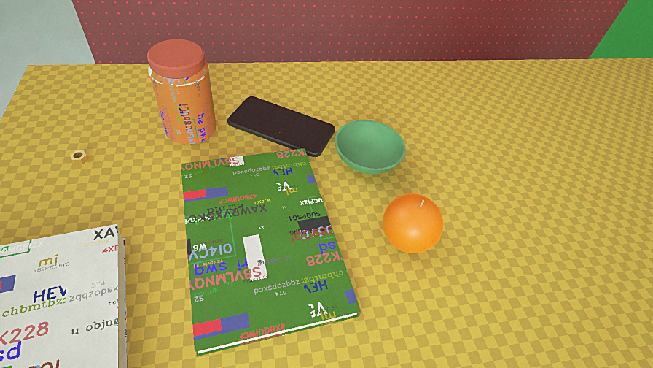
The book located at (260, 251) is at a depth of 16 in.
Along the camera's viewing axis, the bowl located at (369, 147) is 22 in out.
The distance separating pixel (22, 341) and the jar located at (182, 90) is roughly 11 in.
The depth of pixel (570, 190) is 22 in.
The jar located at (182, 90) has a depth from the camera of 18 in.
